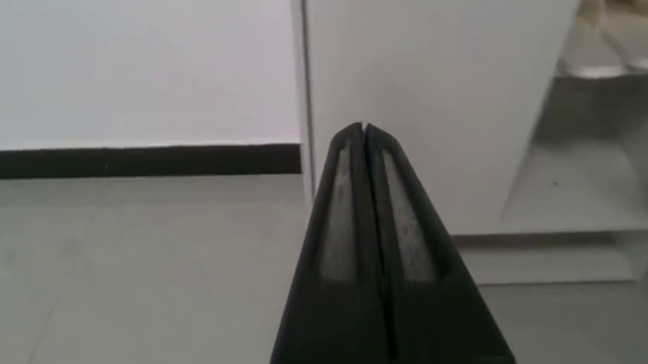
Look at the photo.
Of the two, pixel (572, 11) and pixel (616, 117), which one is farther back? Pixel (616, 117) is the farther one.
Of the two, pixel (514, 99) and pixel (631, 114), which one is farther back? Pixel (631, 114) is the farther one.
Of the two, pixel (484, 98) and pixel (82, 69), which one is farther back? Pixel (82, 69) is the farther one.
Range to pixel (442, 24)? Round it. Somewhere near 38 cm.
